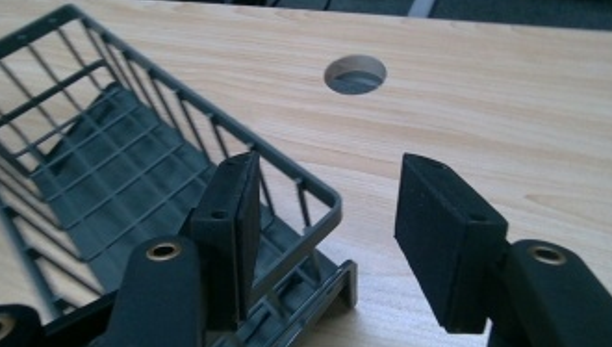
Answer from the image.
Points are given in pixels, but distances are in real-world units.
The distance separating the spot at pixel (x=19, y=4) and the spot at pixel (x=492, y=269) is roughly 615 mm.
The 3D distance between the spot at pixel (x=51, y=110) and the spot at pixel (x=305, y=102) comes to 231 mm.
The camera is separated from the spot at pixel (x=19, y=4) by 490 mm.
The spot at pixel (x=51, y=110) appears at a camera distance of 353 mm.
